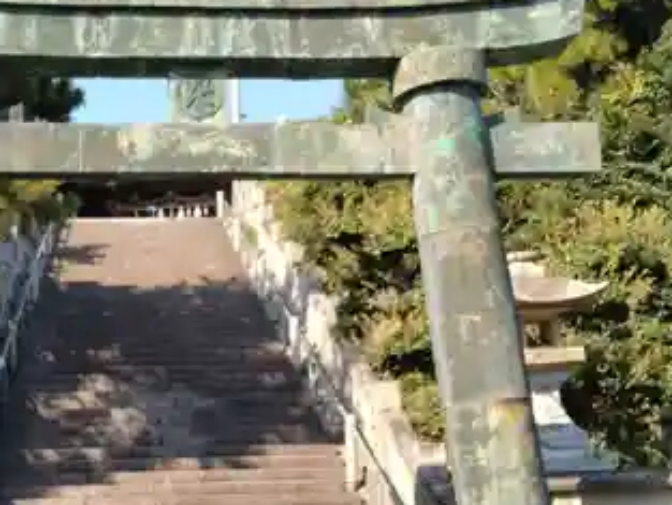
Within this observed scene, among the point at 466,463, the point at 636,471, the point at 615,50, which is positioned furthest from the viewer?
the point at 615,50

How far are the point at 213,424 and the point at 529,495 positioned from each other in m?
5.98

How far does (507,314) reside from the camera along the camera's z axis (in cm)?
762

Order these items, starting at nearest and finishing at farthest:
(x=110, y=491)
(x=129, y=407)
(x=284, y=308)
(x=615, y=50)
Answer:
1. (x=110, y=491)
2. (x=129, y=407)
3. (x=284, y=308)
4. (x=615, y=50)

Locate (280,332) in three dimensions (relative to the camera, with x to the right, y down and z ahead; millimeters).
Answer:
(-763, 1084, 15800)

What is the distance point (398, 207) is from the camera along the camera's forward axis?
13.5 meters

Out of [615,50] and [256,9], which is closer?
[256,9]

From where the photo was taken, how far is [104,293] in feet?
59.9

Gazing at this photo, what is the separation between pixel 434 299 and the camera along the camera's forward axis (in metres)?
7.70

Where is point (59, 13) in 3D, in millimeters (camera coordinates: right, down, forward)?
(-1875, -1622, 7730)

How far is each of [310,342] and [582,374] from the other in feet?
10.3

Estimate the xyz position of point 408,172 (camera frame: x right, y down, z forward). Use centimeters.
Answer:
(49, -54, 805)

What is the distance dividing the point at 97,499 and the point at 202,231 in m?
13.8

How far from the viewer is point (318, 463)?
1179 centimetres

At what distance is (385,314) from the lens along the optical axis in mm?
12707

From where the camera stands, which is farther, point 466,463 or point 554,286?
point 554,286

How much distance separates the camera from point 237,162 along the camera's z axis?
776 cm

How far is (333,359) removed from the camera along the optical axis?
42.2 feet

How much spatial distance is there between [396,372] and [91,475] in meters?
3.30

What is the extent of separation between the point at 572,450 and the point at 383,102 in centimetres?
961

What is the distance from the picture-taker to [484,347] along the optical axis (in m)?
7.47

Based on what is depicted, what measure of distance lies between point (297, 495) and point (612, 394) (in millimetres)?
3774

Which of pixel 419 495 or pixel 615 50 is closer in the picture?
pixel 419 495
